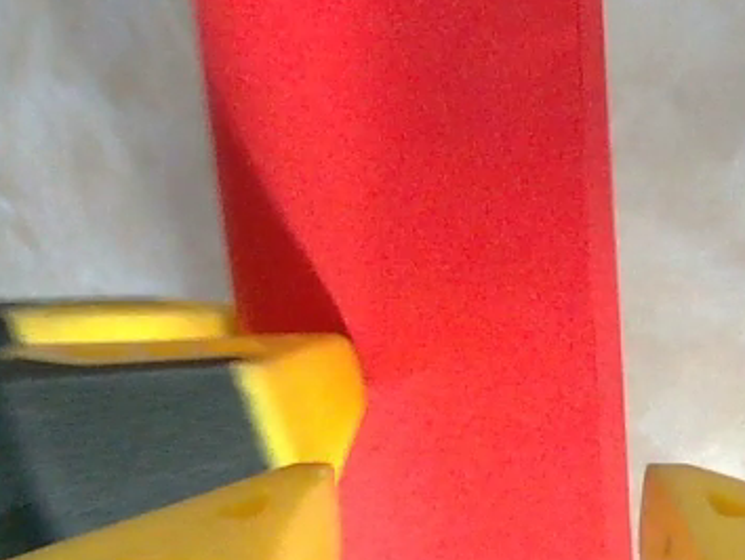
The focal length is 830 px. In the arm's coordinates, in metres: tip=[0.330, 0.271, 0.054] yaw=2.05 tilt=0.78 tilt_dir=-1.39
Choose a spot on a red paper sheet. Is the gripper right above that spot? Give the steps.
Red paper sheet: pixel (405, 20)
Going straight down, the gripper lands at: (701, 367)
Gap right in the image ≈ -0.062 m
Gap up in the image ≈ 0.050 m
Image right, in the arm's axes = (cos(yaw), sin(yaw)) = (cos(2.05), sin(2.05)) = (-0.461, 0.887)
Image up, in the arm's axes = (-sin(yaw), cos(yaw)) = (-0.887, -0.461)
Move = gap right × image right + gap up × image up = -0.062 × (-0.461, 0.887) + 0.050 × (-0.887, -0.461) = (-0.016, -0.078) m
Target = tip + move = (0.330, 0.271) + (-0.016, -0.078) = (0.314, 0.193) m
Length of the move = √((-0.016)² + (-0.078)²) = 0.080 m
Lined up (within 0.02 m)? 0.080 ≥ 0.02, so no
